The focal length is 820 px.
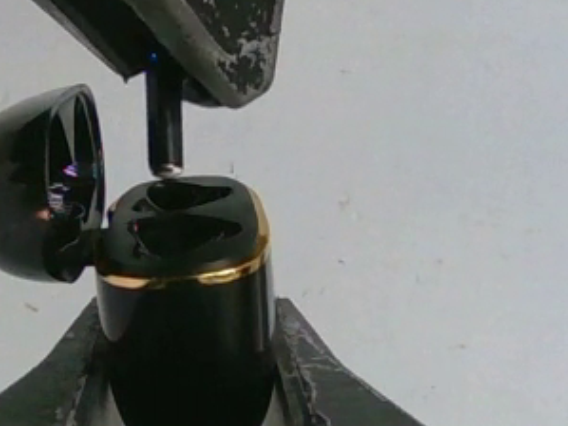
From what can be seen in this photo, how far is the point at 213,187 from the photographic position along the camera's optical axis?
0.365 feet

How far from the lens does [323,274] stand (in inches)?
12.80

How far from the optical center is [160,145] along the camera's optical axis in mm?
141

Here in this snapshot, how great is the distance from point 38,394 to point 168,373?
1.6 cm

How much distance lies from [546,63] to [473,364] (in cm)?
12.4

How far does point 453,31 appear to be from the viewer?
1.119ft

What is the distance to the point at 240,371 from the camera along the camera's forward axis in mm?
99

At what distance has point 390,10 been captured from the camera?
341 mm

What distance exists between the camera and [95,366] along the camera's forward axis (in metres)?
0.109

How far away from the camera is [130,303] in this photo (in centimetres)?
9.6

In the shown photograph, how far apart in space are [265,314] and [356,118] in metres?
0.241

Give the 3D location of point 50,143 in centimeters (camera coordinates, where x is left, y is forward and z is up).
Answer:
(3.1, 10.5, 0.9)

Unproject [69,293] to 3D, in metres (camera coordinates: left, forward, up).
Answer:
(0.086, 0.319, -0.032)

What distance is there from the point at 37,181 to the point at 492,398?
258mm

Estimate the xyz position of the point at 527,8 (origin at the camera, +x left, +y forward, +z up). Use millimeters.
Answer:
(-98, 344, 83)

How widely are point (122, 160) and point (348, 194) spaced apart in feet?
0.301

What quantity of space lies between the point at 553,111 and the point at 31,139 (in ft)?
0.899

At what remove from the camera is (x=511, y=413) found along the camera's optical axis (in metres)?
0.321
